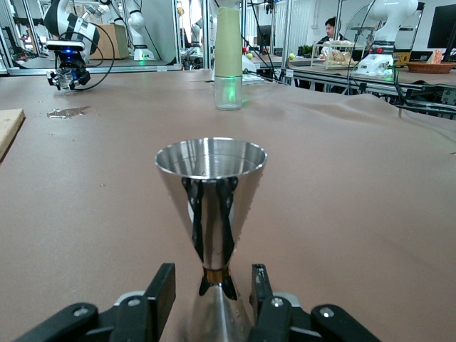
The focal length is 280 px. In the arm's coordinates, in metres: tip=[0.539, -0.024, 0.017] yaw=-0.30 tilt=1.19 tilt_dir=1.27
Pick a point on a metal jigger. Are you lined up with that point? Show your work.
Metal jigger: pixel (210, 207)
Where the gripper would land if lowered straight down: (215, 310)
Offset right in the image ~ 0.004 m
Offset up in the image ~ -0.022 m, after correcting for the viewing angle (in raw pixels, the point is above the landing spot)
Image right, in the arm's axes = (cos(yaw), sin(yaw)) = (cos(-0.30), sin(-0.30)) = (0.955, -0.296)
Image up, in the arm's axes = (-sin(yaw), cos(yaw)) = (0.296, 0.955)
Move = offset right * image right + offset up * image up = 0.004 * (0.955, -0.296) + (-0.022) * (0.296, 0.955) = (-0.003, -0.022) m
Target = tip + move = (0.539, -0.024) + (-0.003, -0.022) = (0.536, -0.046) m
Length of the move = sqrt((-0.003)**2 + (-0.022)**2) = 0.022 m
Lined up (within 0.02 m)? 0.022 >= 0.02, so no
